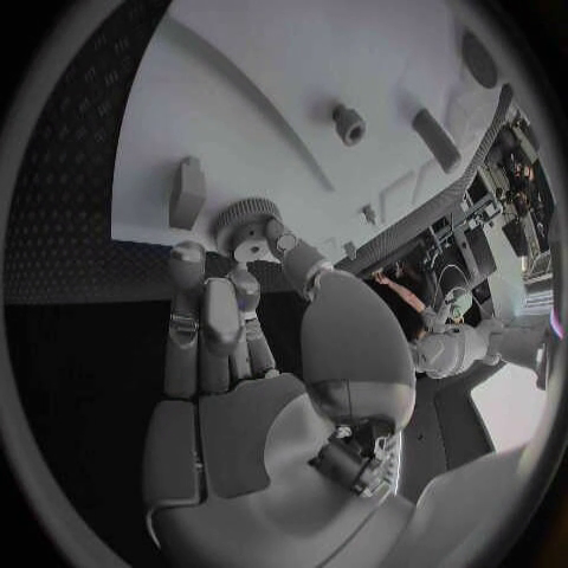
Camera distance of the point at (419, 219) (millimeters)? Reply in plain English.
Along the camera's viewing axis, the point at (419, 219) is 340 millimeters out.
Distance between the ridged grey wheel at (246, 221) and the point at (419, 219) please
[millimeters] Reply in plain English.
The estimated distance from the point at (419, 219) to the ridged grey wheel at (246, 221) is 498 millimeters.
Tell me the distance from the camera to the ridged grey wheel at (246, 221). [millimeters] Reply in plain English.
The z-distance from the camera to the ridged grey wheel at (246, 221) is 112 millimeters.
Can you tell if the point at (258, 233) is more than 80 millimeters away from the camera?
Yes.
